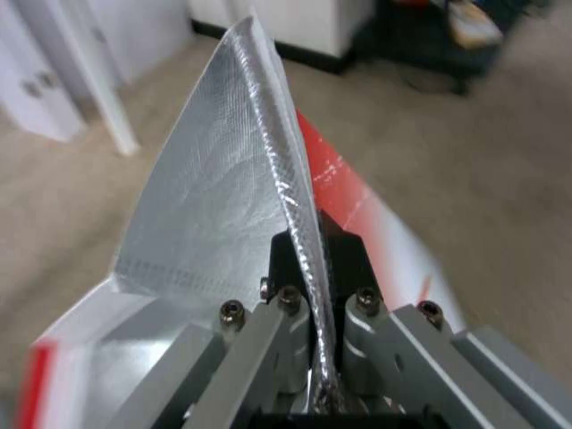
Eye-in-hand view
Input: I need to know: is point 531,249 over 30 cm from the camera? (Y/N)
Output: Y.
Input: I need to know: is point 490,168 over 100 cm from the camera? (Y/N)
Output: N.
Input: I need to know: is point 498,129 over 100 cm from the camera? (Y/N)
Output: N.
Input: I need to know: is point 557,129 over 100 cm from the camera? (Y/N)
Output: N.
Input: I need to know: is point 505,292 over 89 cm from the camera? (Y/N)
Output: N.
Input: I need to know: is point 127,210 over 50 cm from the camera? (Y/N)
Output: Y.
